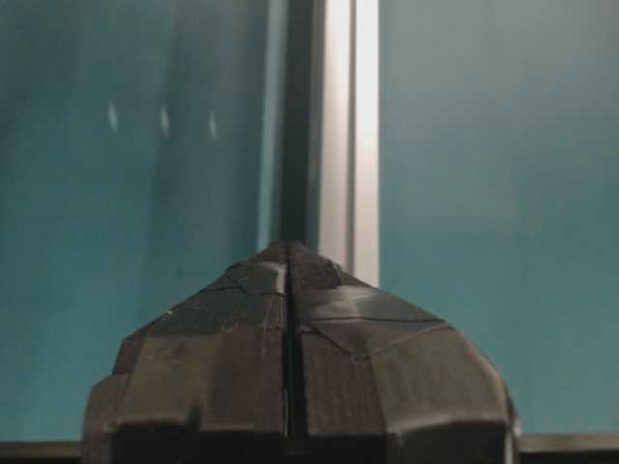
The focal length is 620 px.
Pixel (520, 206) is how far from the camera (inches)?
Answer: 13.7 inches
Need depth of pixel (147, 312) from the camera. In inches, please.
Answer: 11.6 inches
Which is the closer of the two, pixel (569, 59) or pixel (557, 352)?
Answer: Pixel (557, 352)
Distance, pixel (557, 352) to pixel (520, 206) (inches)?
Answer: 3.2 inches
